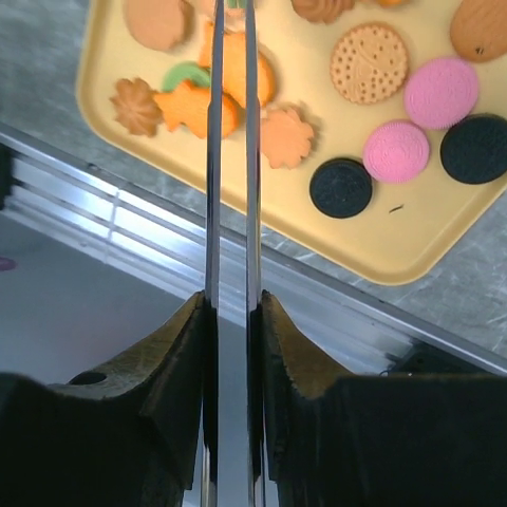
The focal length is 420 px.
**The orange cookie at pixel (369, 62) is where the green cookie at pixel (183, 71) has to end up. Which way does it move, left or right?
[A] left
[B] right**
[B] right

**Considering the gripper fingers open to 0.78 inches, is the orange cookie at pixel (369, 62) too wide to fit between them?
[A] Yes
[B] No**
[A] Yes

